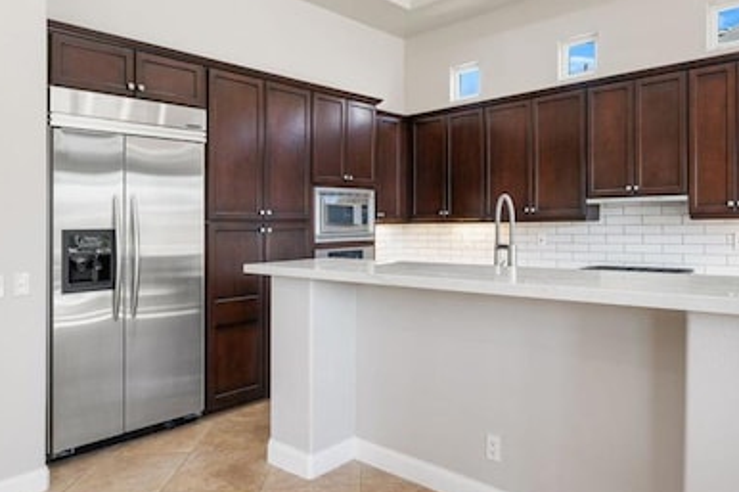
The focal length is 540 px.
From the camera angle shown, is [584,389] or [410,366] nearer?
[584,389]

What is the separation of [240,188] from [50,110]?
1343 mm

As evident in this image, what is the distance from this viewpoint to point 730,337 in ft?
5.25

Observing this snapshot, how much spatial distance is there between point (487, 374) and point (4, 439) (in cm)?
248

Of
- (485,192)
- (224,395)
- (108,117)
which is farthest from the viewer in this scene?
(485,192)

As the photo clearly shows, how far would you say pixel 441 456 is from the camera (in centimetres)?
281

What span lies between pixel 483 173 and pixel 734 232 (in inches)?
87.1

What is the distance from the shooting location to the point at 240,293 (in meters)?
4.26

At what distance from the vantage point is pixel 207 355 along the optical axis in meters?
4.05

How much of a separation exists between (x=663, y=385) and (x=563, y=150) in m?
3.12

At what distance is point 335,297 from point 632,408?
1640mm

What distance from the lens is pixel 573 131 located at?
4.67 metres

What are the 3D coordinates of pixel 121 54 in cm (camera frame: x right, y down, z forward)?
(-158, -123, 362)

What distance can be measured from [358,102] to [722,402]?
14.0ft

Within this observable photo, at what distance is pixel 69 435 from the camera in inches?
132

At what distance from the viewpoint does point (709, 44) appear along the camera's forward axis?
4238mm

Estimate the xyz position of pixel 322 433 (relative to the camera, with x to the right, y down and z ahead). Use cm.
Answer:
(-26, 107, 310)

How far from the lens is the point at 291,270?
2955mm

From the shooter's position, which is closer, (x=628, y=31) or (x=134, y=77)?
(x=134, y=77)

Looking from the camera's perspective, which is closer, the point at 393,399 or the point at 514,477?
the point at 514,477

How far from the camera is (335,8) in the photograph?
552 centimetres

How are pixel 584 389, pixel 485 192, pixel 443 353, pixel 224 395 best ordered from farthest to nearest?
pixel 485 192
pixel 224 395
pixel 443 353
pixel 584 389

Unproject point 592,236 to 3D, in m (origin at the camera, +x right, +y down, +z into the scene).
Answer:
(2.08, -0.09, 4.91)
